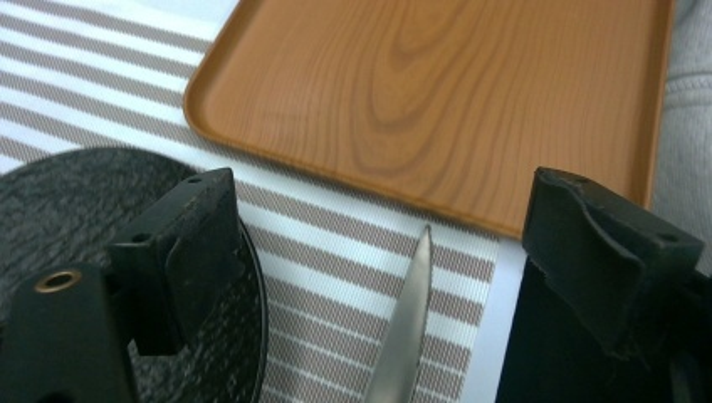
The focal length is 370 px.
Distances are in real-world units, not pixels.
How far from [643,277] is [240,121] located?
0.699 ft

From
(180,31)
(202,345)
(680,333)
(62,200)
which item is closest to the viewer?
(680,333)

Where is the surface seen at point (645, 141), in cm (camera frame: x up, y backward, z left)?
(3.3, -20.0, -16.0)

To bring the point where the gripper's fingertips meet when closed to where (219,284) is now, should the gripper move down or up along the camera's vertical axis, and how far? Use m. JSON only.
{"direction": "down", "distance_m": 0.019}

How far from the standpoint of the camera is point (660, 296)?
6.7 cm

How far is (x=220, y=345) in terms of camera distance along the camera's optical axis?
0.569ft

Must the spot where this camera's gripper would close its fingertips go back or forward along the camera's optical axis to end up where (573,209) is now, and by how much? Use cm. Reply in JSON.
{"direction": "back", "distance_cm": 2.9}

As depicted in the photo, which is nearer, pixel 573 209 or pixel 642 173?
pixel 573 209

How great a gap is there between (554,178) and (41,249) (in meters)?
0.252

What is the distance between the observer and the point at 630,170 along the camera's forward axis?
19.9cm

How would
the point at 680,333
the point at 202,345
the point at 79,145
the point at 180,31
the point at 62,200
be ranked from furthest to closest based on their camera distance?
1. the point at 180,31
2. the point at 79,145
3. the point at 62,200
4. the point at 202,345
5. the point at 680,333

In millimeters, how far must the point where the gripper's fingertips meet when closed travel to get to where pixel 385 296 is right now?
90

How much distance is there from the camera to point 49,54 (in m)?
0.265

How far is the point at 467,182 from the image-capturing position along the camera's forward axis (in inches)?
8.03

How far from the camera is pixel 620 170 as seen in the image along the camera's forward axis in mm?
200

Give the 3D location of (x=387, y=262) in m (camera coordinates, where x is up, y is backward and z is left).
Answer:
(-0.032, -0.194, -0.016)

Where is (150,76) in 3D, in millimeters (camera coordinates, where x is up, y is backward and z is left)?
(87, -250, 142)

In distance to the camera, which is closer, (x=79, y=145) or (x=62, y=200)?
(x=62, y=200)

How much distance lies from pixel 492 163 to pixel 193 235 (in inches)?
6.78

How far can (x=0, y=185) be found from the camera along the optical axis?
205mm

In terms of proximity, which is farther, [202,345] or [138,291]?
[202,345]

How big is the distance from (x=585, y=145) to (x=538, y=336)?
0.364 feet

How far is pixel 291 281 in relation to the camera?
19.5cm

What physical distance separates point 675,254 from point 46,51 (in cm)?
36.9

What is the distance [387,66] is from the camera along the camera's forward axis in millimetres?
235

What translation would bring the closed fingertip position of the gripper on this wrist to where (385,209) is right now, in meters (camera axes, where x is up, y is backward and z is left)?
(-0.002, -0.092, -0.006)
